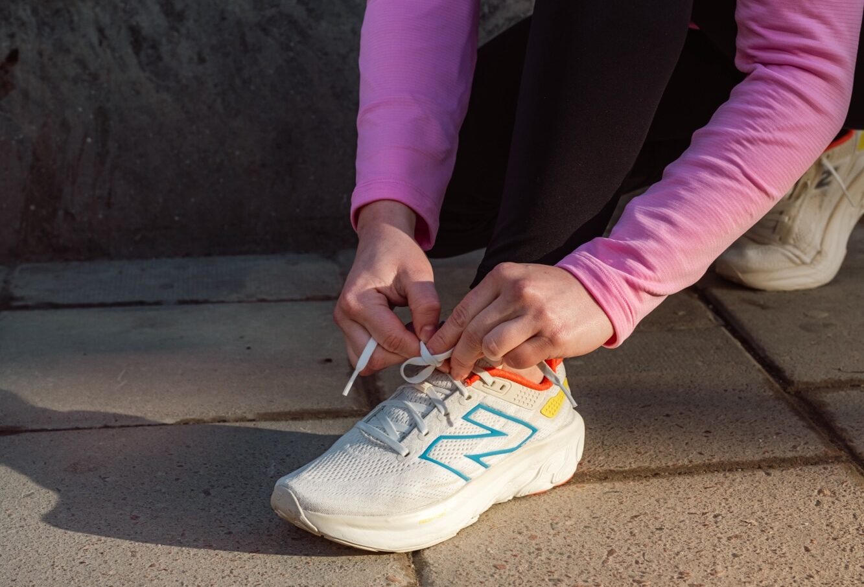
Prompt: What's the range from the camera to the pink sleeve cuff at (609, 293) in inches? No need to be exact.
Response: 43 in

Prompt: Along whichever side is longest, how long is the second white running shoe at (436, 457) in inches? No need to be exact.
Response: 10 in

Prompt: Camera-to-second white running shoe at (436, 457) range in inches? No need to be exact.
Response: 46 in

